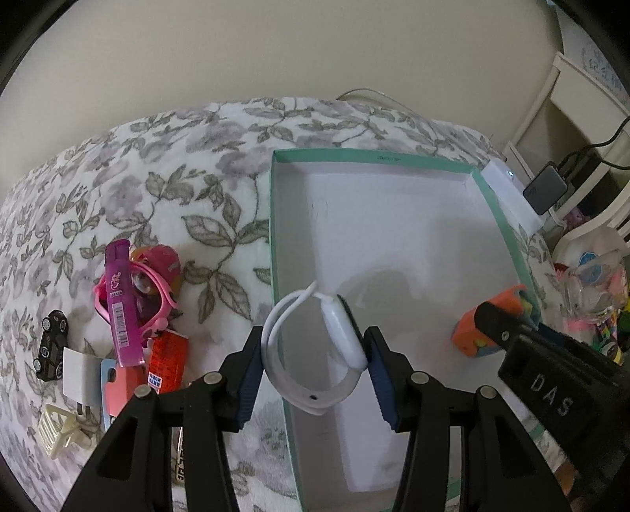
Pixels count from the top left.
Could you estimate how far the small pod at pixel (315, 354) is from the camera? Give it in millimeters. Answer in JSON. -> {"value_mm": 155}
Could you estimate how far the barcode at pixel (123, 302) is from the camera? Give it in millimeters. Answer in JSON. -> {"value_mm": 110}
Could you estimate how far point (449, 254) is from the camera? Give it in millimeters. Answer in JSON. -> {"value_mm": 197}
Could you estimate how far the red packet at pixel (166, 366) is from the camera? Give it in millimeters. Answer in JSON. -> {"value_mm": 128}
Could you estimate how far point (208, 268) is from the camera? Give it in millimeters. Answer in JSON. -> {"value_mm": 178}
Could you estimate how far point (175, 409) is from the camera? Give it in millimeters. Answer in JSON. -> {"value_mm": 61}
